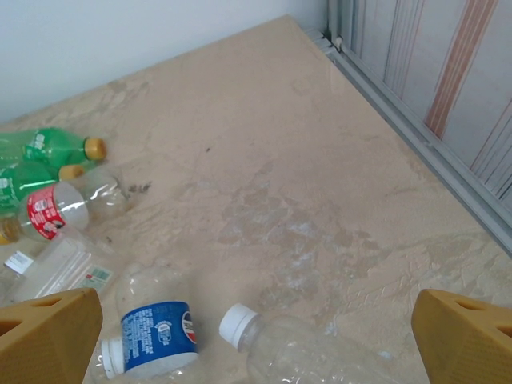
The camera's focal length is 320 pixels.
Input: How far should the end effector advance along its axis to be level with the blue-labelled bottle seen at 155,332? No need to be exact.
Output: 0.10 m
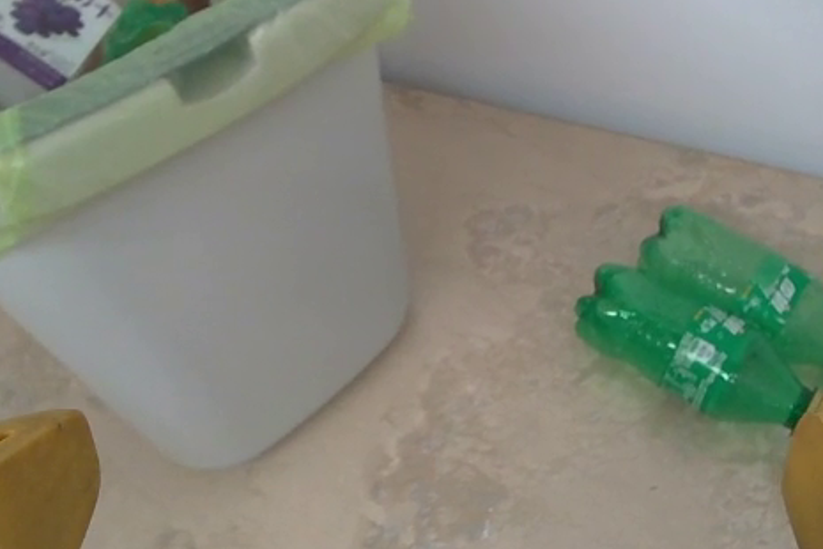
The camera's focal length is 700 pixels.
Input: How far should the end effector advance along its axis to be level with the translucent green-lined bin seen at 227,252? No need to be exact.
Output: 0.20 m
